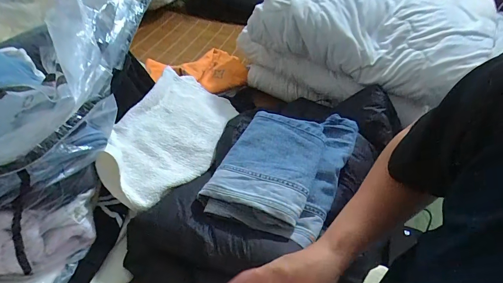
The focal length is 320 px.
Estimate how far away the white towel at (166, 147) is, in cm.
61.9
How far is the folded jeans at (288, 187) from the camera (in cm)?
54.7
